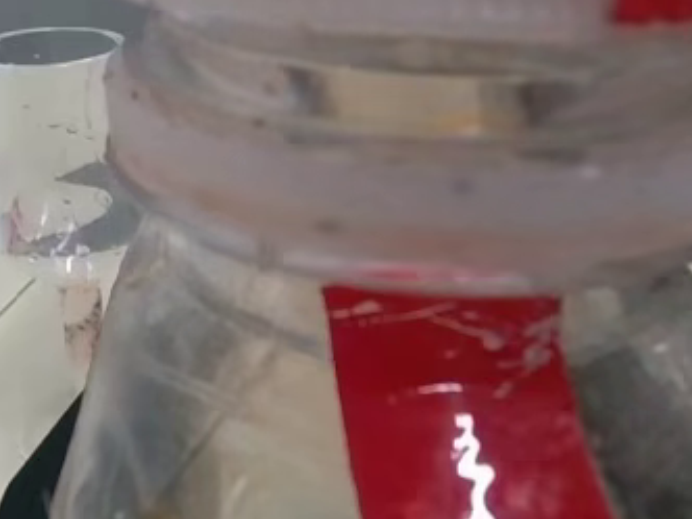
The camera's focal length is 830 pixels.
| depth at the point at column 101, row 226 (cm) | 29.7 |
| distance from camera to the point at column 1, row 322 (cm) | 44.4 |
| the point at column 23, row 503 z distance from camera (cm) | 6.8 |
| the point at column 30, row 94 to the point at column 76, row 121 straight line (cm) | 1.8 |
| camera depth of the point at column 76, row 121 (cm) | 27.2 |
